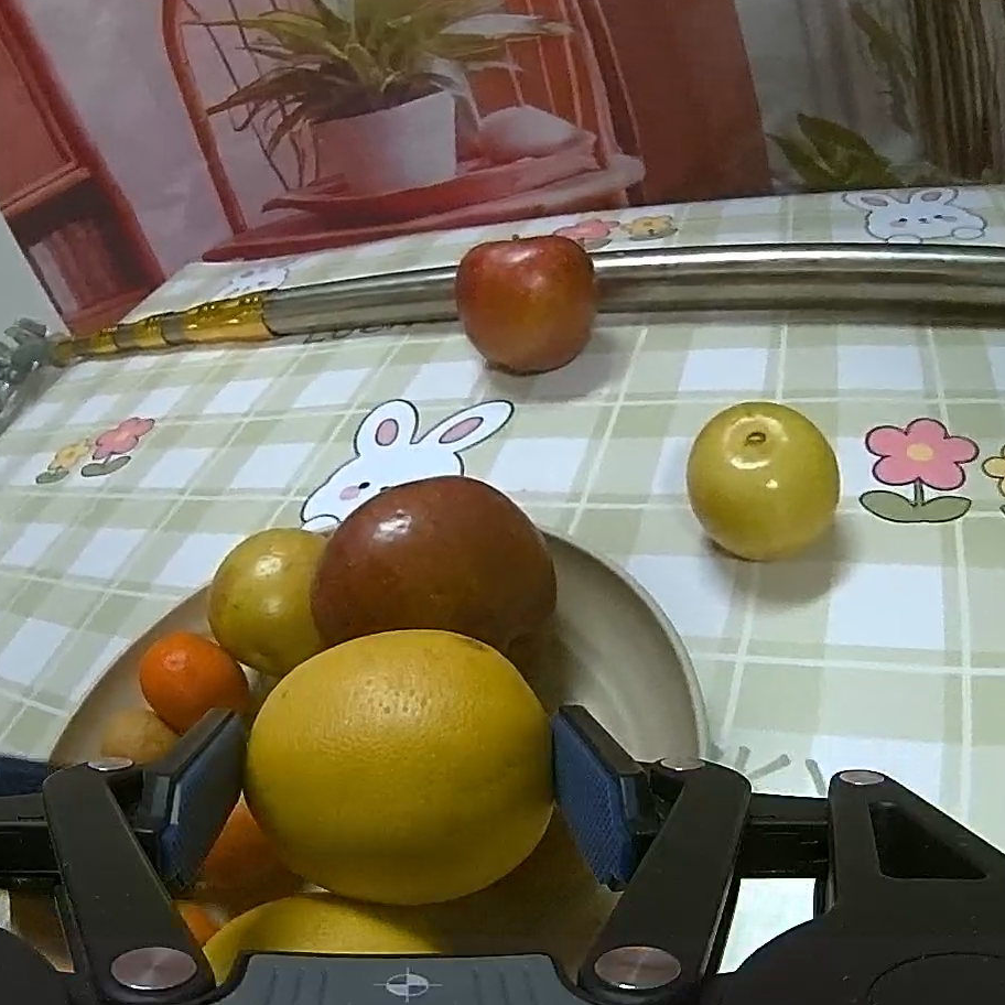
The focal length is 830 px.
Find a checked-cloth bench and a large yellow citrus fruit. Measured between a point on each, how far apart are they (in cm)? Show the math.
Checked-cloth bench: at (984, 647), depth ≈ 18.3 cm
Large yellow citrus fruit: at (400, 758), depth ≈ 11.8 cm
Gap in the image plane ≈ 16.0 cm
Depth gap = 18.3 − 11.8 = 6.5 cm
Total distance = √(gap in the image plane² + depth gap²) = √(16.0² + 6.5²) = 17.3 cm
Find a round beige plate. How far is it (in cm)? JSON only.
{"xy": [665, 647], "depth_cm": 19.5}
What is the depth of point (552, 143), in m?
0.656
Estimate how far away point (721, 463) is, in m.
0.224
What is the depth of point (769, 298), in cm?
32.7
